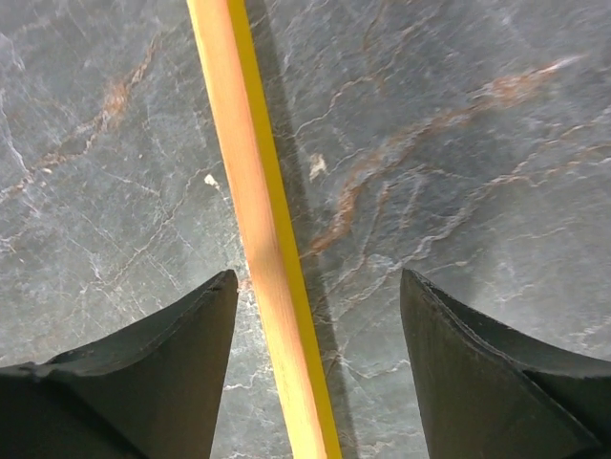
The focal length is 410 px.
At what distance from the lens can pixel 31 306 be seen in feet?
0.720

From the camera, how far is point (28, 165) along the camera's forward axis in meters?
0.204

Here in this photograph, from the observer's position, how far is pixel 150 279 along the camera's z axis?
0.653ft

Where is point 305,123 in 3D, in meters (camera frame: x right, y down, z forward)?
(0.000, -0.043, 0.168)

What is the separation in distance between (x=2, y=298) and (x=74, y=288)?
47 mm

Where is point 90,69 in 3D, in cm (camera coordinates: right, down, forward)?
(-9.6, -7.1, 18.7)

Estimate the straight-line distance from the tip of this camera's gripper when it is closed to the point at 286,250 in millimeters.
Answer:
25

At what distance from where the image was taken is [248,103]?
160 mm

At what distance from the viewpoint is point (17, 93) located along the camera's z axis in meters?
0.198

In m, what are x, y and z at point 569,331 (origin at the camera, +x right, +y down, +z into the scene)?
(0.104, 0.040, 0.157)

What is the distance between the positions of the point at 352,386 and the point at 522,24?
0.159 meters

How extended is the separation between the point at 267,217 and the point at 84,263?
0.105 metres

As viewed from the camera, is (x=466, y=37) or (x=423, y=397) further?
(x=466, y=37)

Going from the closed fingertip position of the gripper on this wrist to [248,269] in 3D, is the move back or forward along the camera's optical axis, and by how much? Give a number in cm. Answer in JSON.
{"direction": "forward", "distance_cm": 3.6}

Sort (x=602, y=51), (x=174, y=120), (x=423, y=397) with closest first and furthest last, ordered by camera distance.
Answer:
(x=423, y=397), (x=602, y=51), (x=174, y=120)

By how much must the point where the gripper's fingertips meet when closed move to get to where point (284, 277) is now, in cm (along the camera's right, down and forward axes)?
(-1.3, 0.2, 1.8)

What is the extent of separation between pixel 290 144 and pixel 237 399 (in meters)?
0.123

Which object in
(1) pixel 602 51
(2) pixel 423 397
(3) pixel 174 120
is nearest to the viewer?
(2) pixel 423 397

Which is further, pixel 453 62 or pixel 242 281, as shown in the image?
pixel 242 281

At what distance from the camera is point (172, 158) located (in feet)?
0.606

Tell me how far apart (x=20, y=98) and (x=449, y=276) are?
0.694 ft

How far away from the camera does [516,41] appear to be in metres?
0.144

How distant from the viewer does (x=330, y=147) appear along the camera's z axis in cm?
16.7

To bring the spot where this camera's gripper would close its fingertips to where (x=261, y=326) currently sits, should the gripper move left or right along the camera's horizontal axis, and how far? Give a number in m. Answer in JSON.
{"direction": "left", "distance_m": 0.025}

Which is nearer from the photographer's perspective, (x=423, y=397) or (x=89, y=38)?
(x=423, y=397)

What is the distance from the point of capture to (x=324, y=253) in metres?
0.176

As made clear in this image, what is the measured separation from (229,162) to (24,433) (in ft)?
0.411
